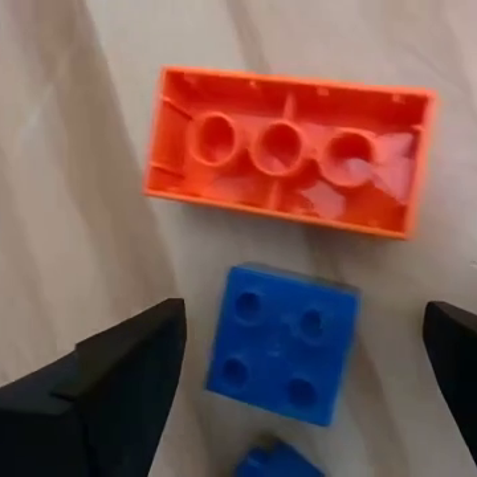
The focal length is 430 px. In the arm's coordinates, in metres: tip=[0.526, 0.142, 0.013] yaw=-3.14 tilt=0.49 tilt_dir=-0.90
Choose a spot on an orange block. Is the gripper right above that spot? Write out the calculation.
Orange block: pixel (288, 147)
Going straight down, the gripper lands at: (314, 313)
Error right in the picture ~ -0.004 m
Error up in the picture ~ 0.040 m
Picture right, in the arm's axes = (cos(yaw), sin(yaw)) = (cos(-3.14), sin(-3.14)) = (-1.000, -0.002)
Picture up, in the arm's axes = (-sin(yaw), cos(yaw)) = (0.002, -1.000)
Move = error right * picture right + error up * picture up = -0.004 * (-1.000, -0.002) + 0.040 * (0.002, -1.000) = (0.004, -0.040) m
Goal = tip + move = (0.526, 0.142) + (0.004, -0.040) = (0.530, 0.102) m
Distance to move = sqrt(0.004**2 + (-0.040)**2) = 0.040 m
Lined up (within 0.02 m)? 0.040 >= 0.02, so no
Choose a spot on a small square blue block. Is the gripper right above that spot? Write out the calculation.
Small square blue block: pixel (285, 331)
Going straight down, the gripper lands at: (314, 313)
Error right in the picture ~ -0.004 m
Error up in the picture ~ -0.003 m
Picture right, in the arm's axes = (cos(yaw), sin(yaw)) = (cos(-3.14), sin(-3.14)) = (-1.000, -0.002)
Picture up, in the arm's axes = (-sin(yaw), cos(yaw)) = (0.002, -1.000)
Move = error right * picture right + error up * picture up = -0.004 * (-1.000, -0.002) + (-0.003) * (0.002, -1.000) = (0.004, 0.003) m
Goal = tip + move = (0.526, 0.142) + (0.004, 0.003) = (0.530, 0.145) m
Distance to move = sqrt(0.004**2 + 0.003**2) = 0.005 m
Lined up (within 0.02 m)? 0.005 < 0.02, so yes
